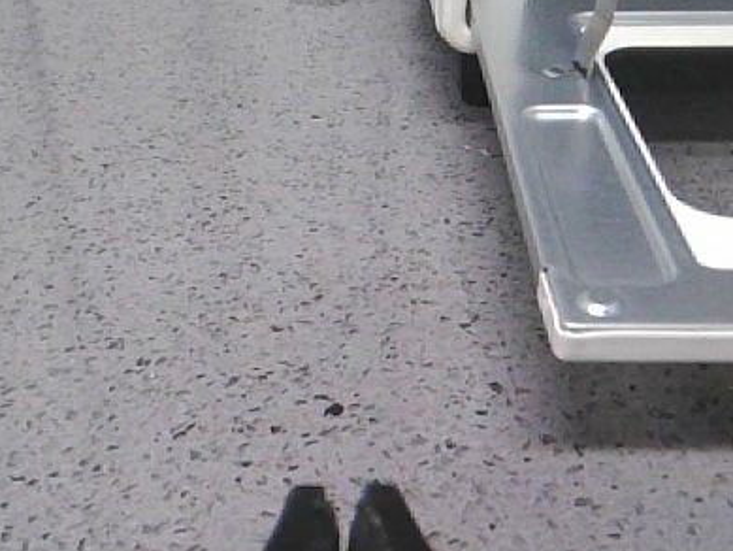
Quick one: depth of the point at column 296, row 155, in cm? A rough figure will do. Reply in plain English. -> Maybe 29 cm.
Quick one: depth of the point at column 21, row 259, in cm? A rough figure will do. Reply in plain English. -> Maybe 24 cm.
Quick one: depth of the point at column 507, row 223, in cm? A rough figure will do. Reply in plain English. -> Maybe 26 cm.
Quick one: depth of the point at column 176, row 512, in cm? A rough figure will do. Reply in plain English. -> Maybe 17 cm.
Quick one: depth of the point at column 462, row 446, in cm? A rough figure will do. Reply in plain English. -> Maybe 18 cm.
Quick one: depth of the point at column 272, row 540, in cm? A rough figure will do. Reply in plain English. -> Maybe 9 cm.
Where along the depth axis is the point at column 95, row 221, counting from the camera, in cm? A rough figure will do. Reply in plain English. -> Roughly 26 cm from the viewpoint.
